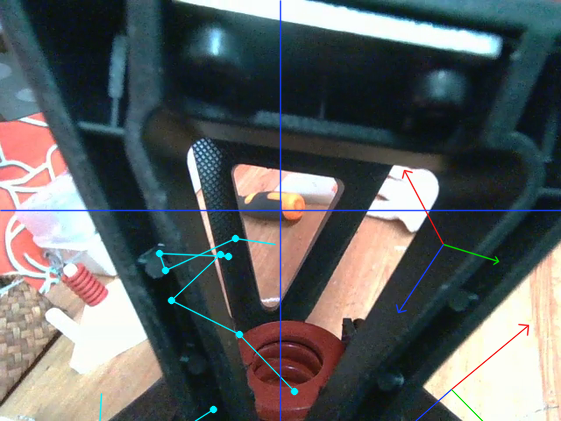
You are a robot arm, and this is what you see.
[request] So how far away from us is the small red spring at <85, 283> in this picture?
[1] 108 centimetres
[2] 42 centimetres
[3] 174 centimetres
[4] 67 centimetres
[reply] [2] 42 centimetres
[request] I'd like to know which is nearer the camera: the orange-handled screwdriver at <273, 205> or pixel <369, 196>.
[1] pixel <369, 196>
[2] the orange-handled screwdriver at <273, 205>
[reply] [1] pixel <369, 196>
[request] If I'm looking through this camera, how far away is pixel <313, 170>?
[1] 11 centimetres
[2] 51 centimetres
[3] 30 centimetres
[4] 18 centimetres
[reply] [1] 11 centimetres
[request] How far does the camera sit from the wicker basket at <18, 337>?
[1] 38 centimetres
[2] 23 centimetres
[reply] [1] 38 centimetres
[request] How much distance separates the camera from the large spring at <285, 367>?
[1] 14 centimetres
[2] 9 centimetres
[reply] [2] 9 centimetres
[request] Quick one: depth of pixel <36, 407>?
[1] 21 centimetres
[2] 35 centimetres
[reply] [2] 35 centimetres
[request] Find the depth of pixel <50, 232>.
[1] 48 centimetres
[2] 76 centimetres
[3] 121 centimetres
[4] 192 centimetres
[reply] [1] 48 centimetres
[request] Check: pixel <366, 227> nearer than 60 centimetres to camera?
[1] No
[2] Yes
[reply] [2] Yes
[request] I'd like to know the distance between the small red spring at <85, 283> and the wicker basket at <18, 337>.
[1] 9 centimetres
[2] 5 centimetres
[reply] [1] 9 centimetres
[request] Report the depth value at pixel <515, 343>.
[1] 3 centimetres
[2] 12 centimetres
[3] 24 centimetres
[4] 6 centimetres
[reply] [3] 24 centimetres
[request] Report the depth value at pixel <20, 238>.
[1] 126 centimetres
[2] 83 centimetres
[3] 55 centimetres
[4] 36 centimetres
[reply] [3] 55 centimetres
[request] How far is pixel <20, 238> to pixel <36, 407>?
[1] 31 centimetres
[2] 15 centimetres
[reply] [1] 31 centimetres
